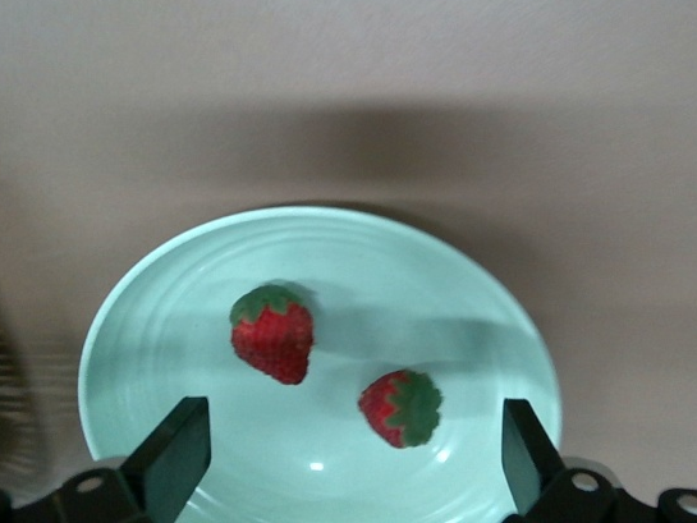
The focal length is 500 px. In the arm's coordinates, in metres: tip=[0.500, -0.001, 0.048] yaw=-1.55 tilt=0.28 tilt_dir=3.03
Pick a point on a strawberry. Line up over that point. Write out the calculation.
Strawberry: at (273, 325)
Going straight down, the gripper lands at: (369, 324)
Error right in the picture ≈ -0.033 m
Error up in the picture ≈ 0.016 m
Picture right, in the arm's axes = (cos(yaw), sin(yaw)) = (cos(-1.55), sin(-1.55)) = (0.021, -1.000)
Picture up, in the arm's axes = (-sin(yaw), cos(yaw)) = (1.000, 0.021)
Move = error right * picture right + error up * picture up = -0.033 * (0.021, -1.000) + 0.016 * (1.000, 0.021) = (0.015, 0.033) m
Target = tip + move = (0.500, -0.001) + (0.015, 0.033) = (0.515, 0.032) m
Length of the move = sqrt(0.015^2 + 0.033^2) = 0.036 m
Lined up before moving (within 0.02 m)? 0.036 >= 0.02, so no
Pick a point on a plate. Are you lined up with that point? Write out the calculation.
Plate: at (398, 299)
Going straight down, the gripper lands at: (369, 324)
Error right in the picture ≈ 0.013 m
Error up in the picture ≈ 0.013 m
Picture right, in the arm's axes = (cos(yaw), sin(yaw)) = (cos(-1.55), sin(-1.55)) = (0.021, -1.000)
Picture up, in the arm's axes = (-sin(yaw), cos(yaw)) = (1.000, 0.021)
Move = error right * picture right + error up * picture up = 0.013 * (0.021, -1.000) + 0.013 * (1.000, 0.021) = (0.013, -0.013) m
Target = tip + move = (0.500, -0.001) + (0.013, -0.013) = (0.513, -0.014) m
Length of the move = sqrt(0.013^2 + (-0.013)^2) = 0.018 m
Lined up (within 0.02 m)? 0.018 < 0.02, so yes
